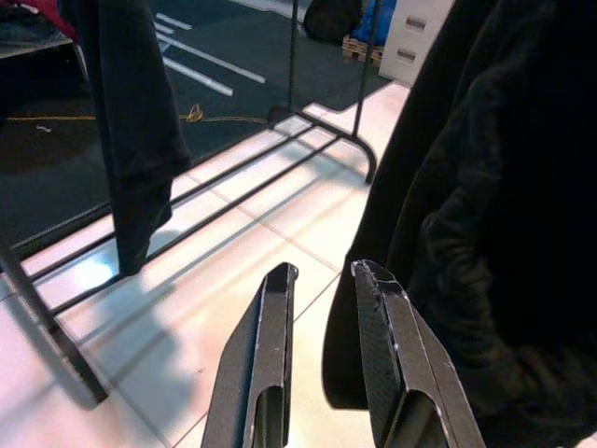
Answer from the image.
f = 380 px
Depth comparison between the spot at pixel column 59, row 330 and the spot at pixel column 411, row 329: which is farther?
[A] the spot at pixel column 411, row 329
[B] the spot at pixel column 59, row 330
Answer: [B]
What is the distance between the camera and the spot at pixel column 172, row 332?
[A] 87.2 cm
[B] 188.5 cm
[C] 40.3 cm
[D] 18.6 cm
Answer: [A]
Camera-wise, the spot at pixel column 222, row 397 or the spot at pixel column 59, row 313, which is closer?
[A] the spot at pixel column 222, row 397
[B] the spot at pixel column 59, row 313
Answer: [A]
